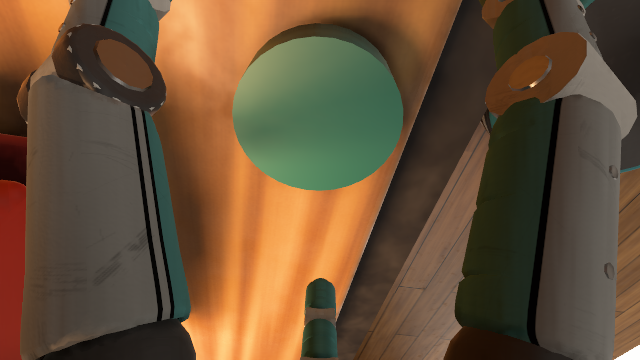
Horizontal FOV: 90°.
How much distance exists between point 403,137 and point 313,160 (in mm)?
69

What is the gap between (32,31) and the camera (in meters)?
0.19

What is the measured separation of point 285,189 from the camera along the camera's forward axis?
25.7cm

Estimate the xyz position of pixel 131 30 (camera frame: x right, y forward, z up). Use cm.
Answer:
(-3.8, 6.5, 3.0)

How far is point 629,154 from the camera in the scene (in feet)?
2.64

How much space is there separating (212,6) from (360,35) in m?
0.08

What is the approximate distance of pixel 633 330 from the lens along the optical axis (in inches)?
72.71

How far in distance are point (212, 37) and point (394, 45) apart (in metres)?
0.11

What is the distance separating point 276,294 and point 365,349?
199.0 centimetres

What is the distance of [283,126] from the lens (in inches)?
7.49

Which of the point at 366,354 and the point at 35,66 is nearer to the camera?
the point at 35,66

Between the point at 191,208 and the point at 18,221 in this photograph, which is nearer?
the point at 18,221

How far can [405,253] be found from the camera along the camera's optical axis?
0.38 meters

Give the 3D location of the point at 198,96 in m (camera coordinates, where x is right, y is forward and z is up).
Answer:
(-0.079, 0.209, 0.055)

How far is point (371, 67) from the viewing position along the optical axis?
0.17 m

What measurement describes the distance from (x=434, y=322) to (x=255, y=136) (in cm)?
196.9

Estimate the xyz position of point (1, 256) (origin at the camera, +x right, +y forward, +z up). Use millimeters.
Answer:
(-155, 157, -37)

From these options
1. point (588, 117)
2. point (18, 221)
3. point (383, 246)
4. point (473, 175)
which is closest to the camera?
point (588, 117)

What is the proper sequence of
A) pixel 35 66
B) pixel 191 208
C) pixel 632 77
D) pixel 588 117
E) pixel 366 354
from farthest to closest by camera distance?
pixel 366 354
pixel 632 77
pixel 191 208
pixel 35 66
pixel 588 117

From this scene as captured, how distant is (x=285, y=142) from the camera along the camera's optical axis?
0.20m

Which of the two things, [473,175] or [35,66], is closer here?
[35,66]

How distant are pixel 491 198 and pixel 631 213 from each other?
1.74 metres

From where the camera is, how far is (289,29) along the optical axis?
7.13 inches
